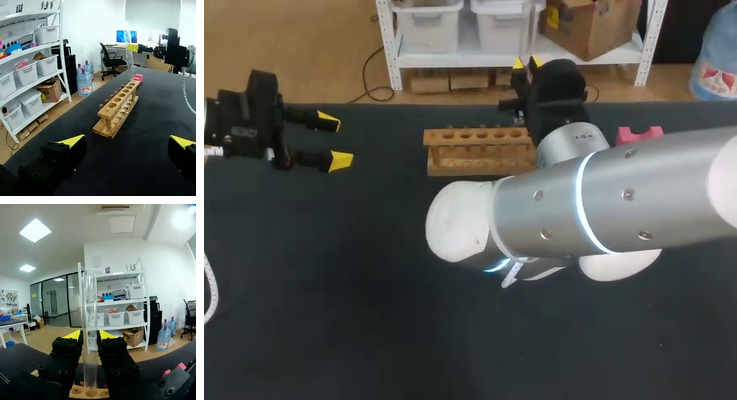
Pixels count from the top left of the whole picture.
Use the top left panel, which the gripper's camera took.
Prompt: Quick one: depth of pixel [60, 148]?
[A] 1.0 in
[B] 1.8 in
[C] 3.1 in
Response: C

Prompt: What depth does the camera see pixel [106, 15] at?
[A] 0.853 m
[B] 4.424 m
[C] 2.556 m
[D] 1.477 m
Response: C

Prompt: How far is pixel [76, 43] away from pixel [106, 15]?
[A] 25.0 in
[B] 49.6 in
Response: B

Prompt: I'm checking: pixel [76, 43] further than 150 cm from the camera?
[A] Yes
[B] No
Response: A

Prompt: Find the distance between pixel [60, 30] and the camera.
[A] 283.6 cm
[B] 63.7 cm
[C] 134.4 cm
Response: C

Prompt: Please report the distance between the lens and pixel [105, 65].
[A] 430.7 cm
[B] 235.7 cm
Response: B

